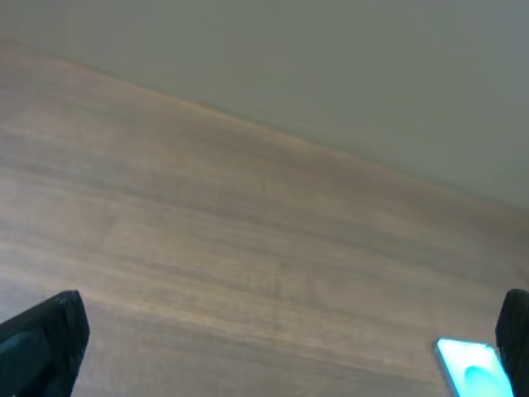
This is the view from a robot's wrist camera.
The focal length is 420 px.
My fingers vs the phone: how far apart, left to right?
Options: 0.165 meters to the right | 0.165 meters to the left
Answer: 0.165 meters to the right
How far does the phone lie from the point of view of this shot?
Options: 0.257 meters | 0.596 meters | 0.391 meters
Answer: 0.391 meters
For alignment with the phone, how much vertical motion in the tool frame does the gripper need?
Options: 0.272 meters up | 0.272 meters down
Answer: 0.272 meters down
